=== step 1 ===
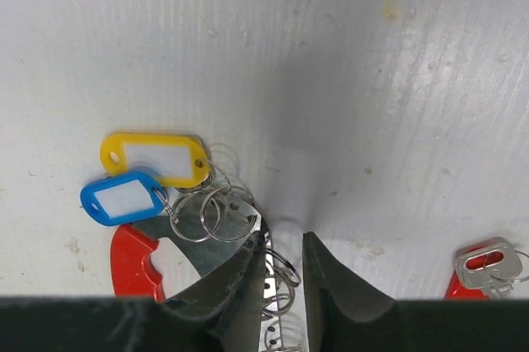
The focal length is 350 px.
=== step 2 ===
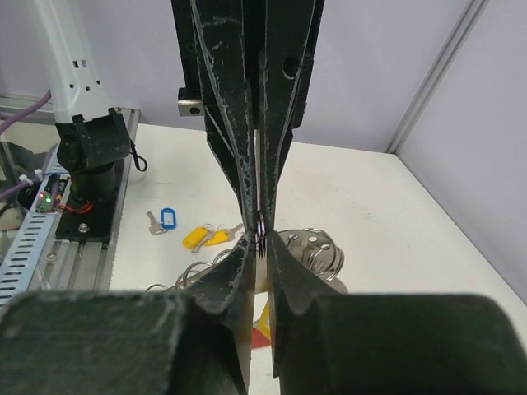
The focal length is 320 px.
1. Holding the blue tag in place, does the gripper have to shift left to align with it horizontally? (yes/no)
Yes.
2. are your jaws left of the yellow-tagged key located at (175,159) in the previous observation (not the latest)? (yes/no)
No.
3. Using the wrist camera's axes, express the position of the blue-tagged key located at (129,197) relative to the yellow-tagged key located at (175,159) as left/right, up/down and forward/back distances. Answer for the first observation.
Left by 23 mm / down by 16 mm / forward by 9 mm.
